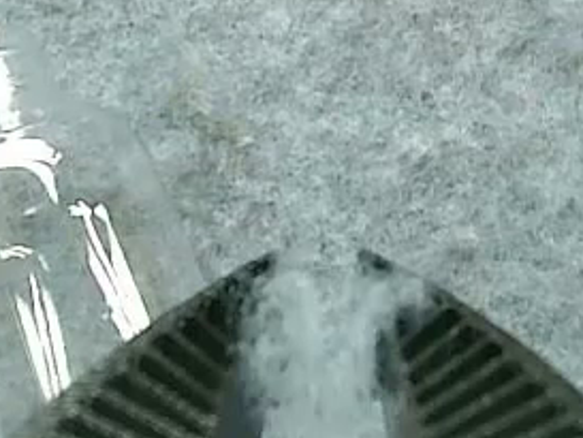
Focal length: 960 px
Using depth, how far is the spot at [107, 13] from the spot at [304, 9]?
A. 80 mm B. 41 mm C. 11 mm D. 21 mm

B

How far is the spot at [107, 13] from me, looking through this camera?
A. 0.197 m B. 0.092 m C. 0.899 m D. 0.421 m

A

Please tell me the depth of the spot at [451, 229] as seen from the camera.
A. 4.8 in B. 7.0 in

B

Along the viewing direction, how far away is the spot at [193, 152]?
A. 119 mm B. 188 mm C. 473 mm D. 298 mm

B

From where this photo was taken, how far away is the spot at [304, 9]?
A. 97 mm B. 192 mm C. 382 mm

B

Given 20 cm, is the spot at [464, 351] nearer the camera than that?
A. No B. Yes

B

